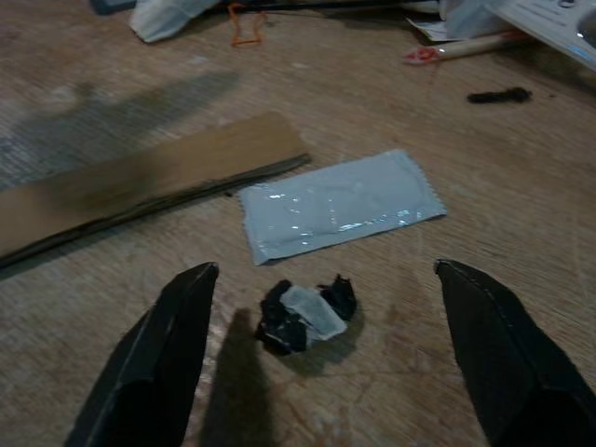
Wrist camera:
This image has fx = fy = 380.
In terms of distance to the camera, which is greater: the spot at (x=384, y=235) or the spot at (x=353, y=374)?
=> the spot at (x=384, y=235)
Tell me if the spot at (x=65, y=397) is farther away than the pale foil sachet seen at (x=341, y=205).
=> no
In this picture, how far from the camera is the spot at (x=129, y=294)?
=> 124 mm
